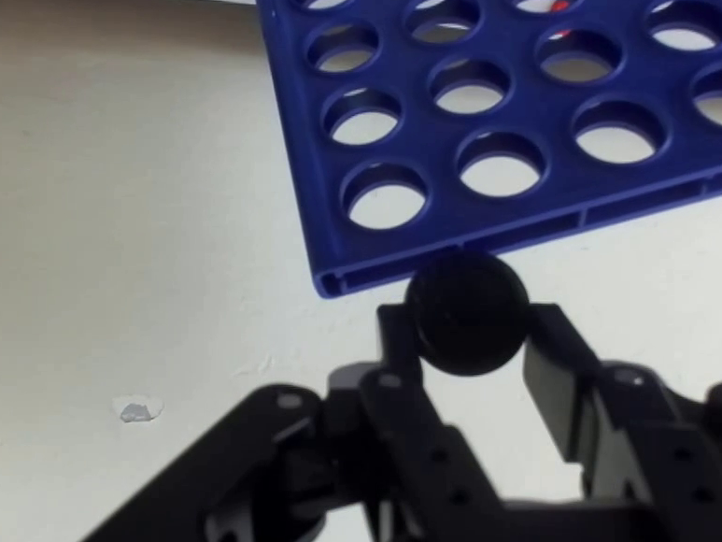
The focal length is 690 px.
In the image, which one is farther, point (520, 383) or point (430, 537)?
point (520, 383)

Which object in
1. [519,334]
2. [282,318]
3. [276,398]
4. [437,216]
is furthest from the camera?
[282,318]

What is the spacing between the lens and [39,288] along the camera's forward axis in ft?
1.021

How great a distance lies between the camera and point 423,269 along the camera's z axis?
6.99 inches

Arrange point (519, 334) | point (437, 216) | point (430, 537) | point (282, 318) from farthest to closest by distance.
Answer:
point (282, 318) > point (437, 216) > point (519, 334) > point (430, 537)

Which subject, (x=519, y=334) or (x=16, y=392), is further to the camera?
(x=16, y=392)

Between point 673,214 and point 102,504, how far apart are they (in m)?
0.433

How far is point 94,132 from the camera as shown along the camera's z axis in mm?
364

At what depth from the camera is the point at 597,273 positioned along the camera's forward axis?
1.527 feet

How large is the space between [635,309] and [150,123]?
0.327m

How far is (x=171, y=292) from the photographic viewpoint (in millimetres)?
329

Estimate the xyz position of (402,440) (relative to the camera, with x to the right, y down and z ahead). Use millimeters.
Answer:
(6, 25, 102)

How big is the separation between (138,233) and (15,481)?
128 mm

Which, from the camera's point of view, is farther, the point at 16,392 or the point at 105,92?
the point at 105,92

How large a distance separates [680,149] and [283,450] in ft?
0.471

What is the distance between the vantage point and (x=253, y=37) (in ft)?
1.400

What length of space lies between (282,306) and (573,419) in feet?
0.726

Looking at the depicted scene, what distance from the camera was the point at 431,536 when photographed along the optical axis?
0.265ft

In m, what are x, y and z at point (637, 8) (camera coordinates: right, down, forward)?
(0.087, -0.083, 0.218)

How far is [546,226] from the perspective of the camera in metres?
0.193

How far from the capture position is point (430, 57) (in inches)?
8.75

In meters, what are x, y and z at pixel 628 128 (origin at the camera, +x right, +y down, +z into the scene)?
(0.079, -0.042, 0.205)
